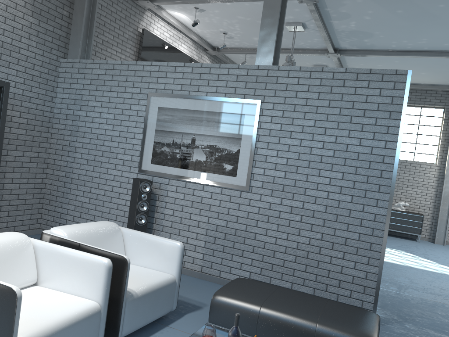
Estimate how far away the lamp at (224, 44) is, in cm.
814.6
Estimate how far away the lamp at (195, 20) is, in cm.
696.2
